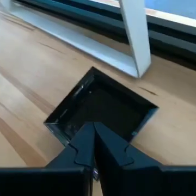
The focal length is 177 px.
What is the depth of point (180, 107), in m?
0.127
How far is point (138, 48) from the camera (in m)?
0.115
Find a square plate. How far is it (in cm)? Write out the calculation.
Position in the image: (103, 111)
Edge pixels: (70, 91), (128, 140)
Span in the image = √((128 − 70)² + (140 − 91)²) = 76 px
Physical span ≈ 6.2 cm
Depth = focal length × physical span / span in the image = 177 × 6.2 / 76 = 14.4 cm
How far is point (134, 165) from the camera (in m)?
0.057
